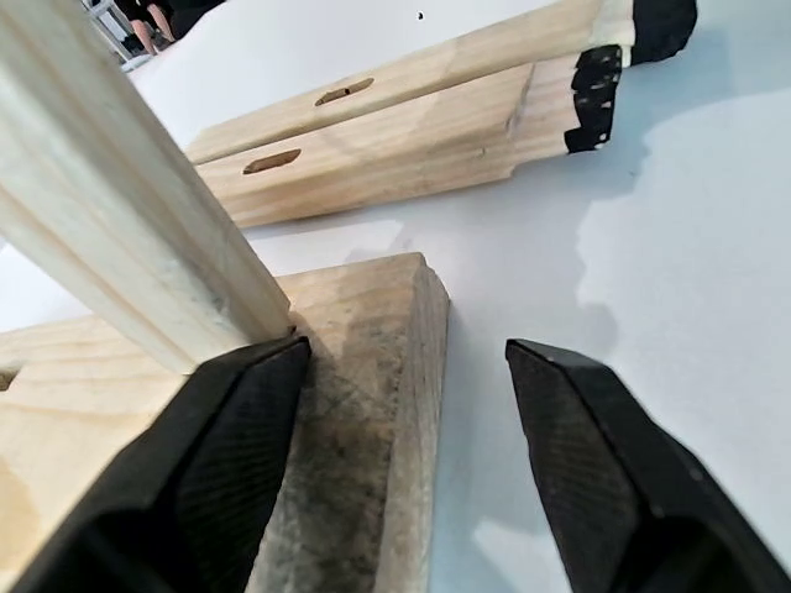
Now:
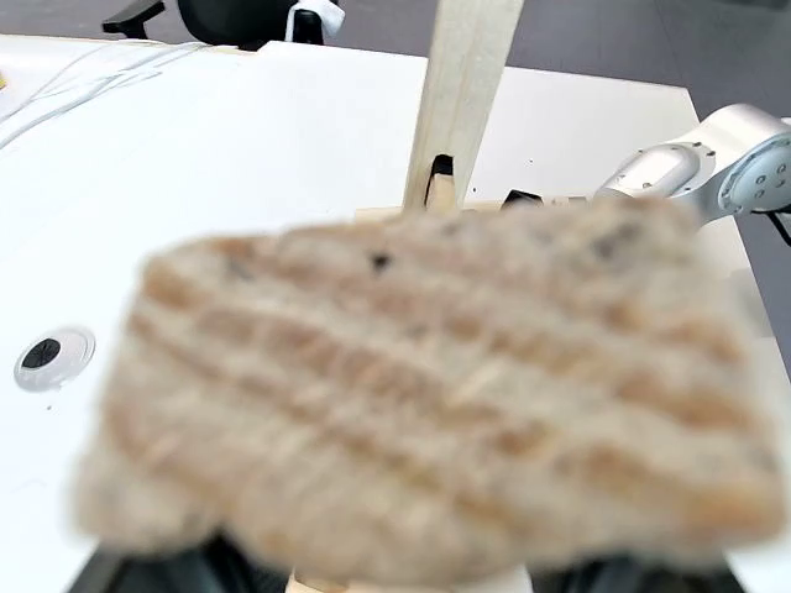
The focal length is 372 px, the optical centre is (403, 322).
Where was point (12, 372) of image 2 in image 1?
out of view
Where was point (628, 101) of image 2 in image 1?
out of view
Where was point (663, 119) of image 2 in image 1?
out of view
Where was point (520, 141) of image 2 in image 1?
out of view
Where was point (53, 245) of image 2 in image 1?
out of view
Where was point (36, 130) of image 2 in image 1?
out of view
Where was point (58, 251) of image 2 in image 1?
out of view
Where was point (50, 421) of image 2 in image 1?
out of view
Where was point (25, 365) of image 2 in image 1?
out of view
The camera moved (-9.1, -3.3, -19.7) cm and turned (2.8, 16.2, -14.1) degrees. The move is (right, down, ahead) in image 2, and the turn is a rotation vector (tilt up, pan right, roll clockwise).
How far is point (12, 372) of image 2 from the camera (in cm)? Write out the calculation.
Same point in image 1: out of view, so can't triangulate
Estimated depth ≈ 28.8 cm
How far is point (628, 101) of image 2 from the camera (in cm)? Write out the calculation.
Same point in image 1: out of view, so can't triangulate
Estimated depth ≈ 54.5 cm
